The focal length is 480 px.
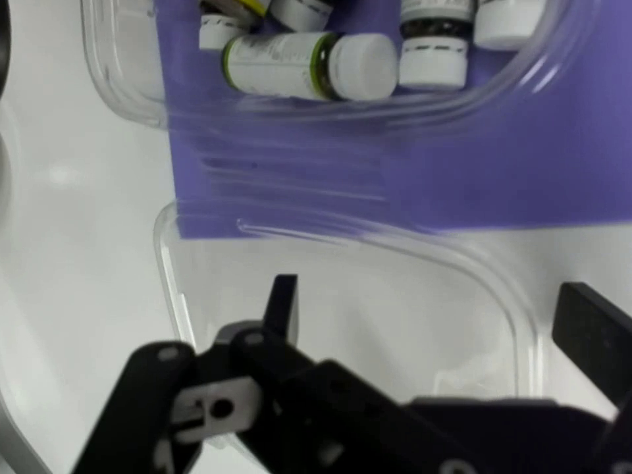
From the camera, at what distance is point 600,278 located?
0.151 metres

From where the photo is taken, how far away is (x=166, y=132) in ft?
0.891

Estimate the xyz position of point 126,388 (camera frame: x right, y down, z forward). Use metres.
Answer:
(-0.037, 0.030, 0.098)

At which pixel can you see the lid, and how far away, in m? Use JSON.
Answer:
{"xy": [363, 310], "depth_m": 0.208}

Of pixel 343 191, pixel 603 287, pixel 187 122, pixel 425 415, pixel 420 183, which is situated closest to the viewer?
pixel 425 415

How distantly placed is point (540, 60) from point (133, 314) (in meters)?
0.270

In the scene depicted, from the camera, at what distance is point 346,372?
0.096 meters

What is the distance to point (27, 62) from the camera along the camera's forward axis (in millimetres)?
356

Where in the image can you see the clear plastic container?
[113, 78]

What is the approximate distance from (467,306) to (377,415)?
0.107m

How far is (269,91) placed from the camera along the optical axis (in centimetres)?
19.2

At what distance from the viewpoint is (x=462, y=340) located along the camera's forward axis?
18.2 centimetres

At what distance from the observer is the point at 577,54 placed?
0.483ft

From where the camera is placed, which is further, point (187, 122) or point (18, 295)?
point (18, 295)

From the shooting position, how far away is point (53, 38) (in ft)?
1.088

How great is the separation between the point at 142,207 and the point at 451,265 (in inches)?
7.61

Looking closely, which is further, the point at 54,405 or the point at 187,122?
the point at 54,405

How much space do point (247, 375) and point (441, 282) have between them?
100mm

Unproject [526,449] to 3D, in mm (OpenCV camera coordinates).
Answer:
(37, 37, 83)
